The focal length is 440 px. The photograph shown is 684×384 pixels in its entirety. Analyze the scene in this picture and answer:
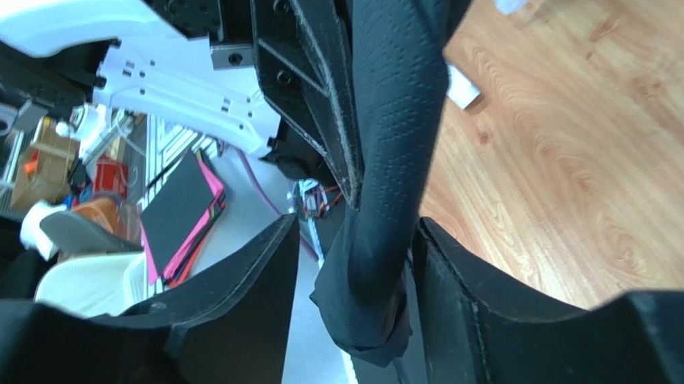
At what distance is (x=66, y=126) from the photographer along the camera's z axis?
1314 mm

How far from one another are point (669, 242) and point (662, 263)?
19mm

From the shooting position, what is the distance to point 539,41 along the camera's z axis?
507 millimetres

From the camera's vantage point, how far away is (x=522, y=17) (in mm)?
532

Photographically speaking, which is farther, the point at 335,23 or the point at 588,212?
the point at 588,212

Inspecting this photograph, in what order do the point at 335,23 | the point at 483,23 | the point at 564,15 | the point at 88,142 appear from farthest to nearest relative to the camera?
the point at 88,142 > the point at 483,23 > the point at 564,15 > the point at 335,23

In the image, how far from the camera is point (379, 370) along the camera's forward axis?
50.9 cm

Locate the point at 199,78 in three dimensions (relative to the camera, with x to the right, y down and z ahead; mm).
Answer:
(-159, -128, 490)

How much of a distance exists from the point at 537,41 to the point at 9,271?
4.020m

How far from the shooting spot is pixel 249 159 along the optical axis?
2.737ft

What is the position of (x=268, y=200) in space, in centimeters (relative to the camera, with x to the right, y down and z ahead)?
(-12.4, 1.4, 74.8)

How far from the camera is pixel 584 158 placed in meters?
0.433

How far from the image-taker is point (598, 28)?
0.463 metres

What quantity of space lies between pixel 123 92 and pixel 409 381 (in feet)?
1.410

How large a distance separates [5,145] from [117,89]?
4537mm

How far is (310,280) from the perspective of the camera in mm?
622

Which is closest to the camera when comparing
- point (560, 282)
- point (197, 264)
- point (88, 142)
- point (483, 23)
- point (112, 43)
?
point (560, 282)

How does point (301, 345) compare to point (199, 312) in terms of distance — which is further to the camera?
point (301, 345)

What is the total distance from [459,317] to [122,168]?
3.737 m

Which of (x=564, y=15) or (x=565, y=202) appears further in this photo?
(x=564, y=15)

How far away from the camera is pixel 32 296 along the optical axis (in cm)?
302.8

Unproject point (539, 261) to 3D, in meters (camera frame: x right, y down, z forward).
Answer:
(0.198, 0.069, 0.432)

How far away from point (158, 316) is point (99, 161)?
3761 millimetres
